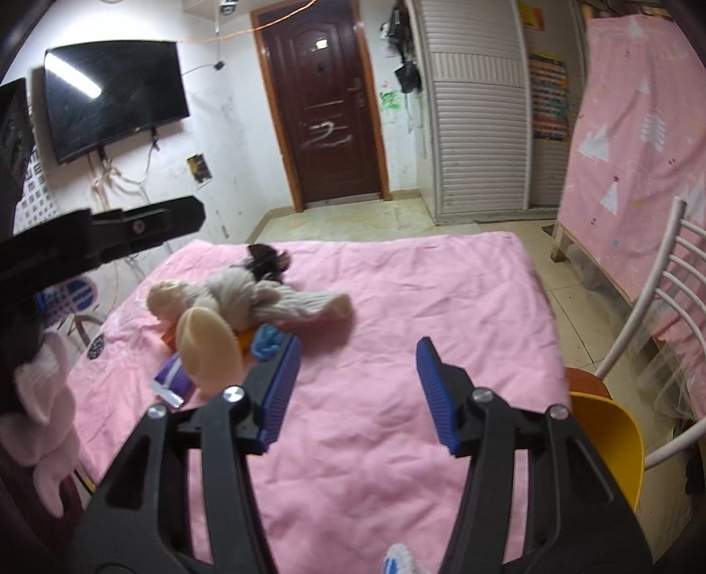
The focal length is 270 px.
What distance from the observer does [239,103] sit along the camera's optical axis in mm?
1845

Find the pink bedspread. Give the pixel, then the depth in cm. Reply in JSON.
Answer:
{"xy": [397, 309], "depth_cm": 24.4}

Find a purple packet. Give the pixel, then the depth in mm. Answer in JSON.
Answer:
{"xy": [174, 378], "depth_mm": 192}

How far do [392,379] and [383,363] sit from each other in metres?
0.018

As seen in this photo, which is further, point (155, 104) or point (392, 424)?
point (155, 104)

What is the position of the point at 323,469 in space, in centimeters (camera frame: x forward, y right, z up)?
(13.5, -2.1, -11.7)

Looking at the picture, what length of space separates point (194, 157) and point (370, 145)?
1436 millimetres

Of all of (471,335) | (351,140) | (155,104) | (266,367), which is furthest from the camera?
(351,140)

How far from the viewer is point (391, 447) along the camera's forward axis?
0.475 feet

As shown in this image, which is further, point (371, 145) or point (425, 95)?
point (371, 145)

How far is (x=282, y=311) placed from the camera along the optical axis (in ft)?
0.710

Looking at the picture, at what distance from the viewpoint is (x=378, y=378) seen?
7.51 inches

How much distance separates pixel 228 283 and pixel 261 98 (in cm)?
234.5

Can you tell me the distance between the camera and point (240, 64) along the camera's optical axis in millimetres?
1622

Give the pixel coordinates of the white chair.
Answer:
[638, 316]

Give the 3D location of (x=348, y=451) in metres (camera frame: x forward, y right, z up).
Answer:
(0.145, -0.005, -0.107)

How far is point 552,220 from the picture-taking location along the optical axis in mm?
1730

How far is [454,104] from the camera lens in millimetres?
1367

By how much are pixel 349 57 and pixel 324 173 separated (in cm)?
110.4

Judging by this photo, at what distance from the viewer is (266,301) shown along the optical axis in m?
0.224
